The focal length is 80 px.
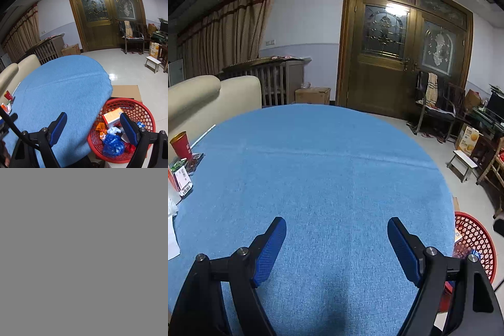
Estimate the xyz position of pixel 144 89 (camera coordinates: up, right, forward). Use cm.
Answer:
(-5.6, 85.9, 89.5)

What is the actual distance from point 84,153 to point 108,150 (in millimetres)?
76

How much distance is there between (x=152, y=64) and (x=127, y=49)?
126.2 cm

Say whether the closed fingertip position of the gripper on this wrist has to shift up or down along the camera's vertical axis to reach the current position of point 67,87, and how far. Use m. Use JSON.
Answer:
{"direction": "up", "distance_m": 0.035}

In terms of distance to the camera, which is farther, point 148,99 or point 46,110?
point 148,99

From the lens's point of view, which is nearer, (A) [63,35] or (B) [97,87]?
(B) [97,87]

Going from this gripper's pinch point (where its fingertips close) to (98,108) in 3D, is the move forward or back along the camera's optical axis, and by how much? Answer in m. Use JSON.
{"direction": "forward", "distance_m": 0.107}

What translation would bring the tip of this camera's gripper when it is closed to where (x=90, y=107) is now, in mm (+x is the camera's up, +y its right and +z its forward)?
(-24, 6, 114)

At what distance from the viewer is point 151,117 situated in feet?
0.59

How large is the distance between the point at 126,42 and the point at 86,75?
1879 mm

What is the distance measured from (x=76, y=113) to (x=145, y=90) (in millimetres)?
1102

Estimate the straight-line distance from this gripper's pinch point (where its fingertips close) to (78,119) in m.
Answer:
0.11

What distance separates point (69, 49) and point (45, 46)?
2.313ft

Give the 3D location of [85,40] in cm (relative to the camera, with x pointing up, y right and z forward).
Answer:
(141.6, 3.1, 232.1)

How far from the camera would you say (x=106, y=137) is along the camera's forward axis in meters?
0.24

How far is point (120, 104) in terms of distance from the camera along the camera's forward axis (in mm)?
292

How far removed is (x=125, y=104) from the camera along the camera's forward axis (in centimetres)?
28.5

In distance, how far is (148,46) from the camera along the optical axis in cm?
169.1

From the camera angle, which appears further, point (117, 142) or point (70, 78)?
point (70, 78)

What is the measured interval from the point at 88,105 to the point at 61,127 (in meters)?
0.17

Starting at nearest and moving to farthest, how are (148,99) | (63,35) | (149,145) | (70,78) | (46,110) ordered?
(149,145), (46,110), (70,78), (148,99), (63,35)

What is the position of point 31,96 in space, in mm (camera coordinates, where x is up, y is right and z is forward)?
(-63, -308, 390)

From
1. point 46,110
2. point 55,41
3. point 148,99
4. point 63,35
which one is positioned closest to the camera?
point 46,110

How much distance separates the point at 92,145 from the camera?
7.28 inches

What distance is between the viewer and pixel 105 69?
148.2 centimetres

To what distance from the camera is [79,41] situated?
232.9cm

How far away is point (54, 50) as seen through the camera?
6.404ft
